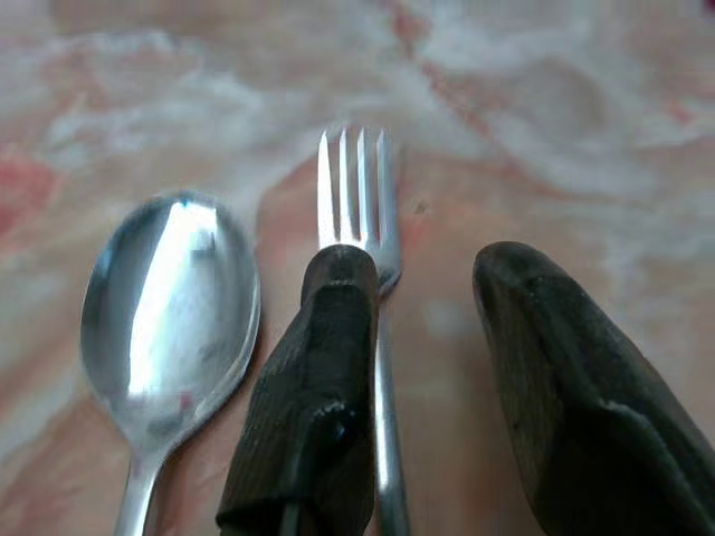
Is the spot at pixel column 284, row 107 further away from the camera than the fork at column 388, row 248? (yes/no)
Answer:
Yes
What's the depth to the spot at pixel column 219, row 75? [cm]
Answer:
Maybe 18.5 centimetres.
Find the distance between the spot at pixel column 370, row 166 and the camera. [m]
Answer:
Estimated at 0.149 metres.
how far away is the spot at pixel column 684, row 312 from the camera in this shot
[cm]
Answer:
Close to 12.2 centimetres.
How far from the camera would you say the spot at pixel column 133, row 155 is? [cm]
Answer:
15.1 centimetres from the camera.
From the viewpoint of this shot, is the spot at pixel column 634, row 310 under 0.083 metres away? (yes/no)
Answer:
No
